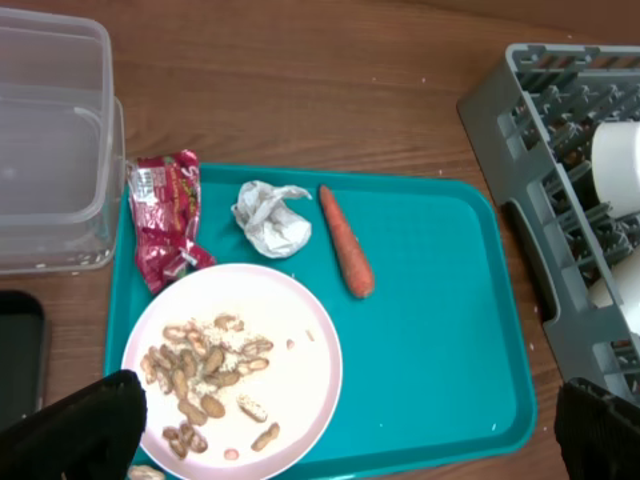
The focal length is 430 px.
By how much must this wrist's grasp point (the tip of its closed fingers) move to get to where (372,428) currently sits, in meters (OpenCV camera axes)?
(0.045, 0.146, 0.314)

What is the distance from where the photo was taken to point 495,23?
2.222 ft

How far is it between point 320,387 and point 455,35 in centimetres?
54.8

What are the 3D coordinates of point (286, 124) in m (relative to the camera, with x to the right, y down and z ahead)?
(-0.039, -0.135, 0.513)

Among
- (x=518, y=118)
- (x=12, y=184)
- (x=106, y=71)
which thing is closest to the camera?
(x=106, y=71)

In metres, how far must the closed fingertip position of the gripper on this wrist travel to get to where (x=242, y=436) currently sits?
0.323

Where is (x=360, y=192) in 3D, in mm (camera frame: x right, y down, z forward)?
(48, -55, 500)

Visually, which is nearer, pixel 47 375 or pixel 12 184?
pixel 47 375

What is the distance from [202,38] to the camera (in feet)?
1.742

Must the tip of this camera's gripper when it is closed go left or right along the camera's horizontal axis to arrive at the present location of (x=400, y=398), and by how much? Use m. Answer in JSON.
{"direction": "right", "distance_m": 0.075}

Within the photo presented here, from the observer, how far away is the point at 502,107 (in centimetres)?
51.4

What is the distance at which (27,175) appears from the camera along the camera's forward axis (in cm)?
42.3

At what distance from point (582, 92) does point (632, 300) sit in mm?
326

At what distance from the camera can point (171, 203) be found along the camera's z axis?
0.421 meters

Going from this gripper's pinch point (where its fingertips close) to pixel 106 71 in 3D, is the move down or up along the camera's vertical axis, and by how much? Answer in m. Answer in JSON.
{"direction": "up", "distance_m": 0.172}

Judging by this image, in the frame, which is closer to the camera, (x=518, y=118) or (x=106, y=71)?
(x=106, y=71)

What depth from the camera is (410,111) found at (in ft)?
1.856

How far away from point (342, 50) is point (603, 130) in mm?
341

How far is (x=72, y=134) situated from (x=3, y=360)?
219 mm

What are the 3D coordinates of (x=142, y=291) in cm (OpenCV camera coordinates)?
(-16.1, 4.7, 40.6)

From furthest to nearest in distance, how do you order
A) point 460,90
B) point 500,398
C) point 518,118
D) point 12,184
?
point 460,90 → point 518,118 → point 500,398 → point 12,184

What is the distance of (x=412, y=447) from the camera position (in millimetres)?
410

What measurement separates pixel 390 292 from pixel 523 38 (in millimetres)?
514

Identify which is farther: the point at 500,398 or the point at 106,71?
the point at 500,398

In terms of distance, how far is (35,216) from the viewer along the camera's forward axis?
321 mm

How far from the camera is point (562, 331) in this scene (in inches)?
18.55
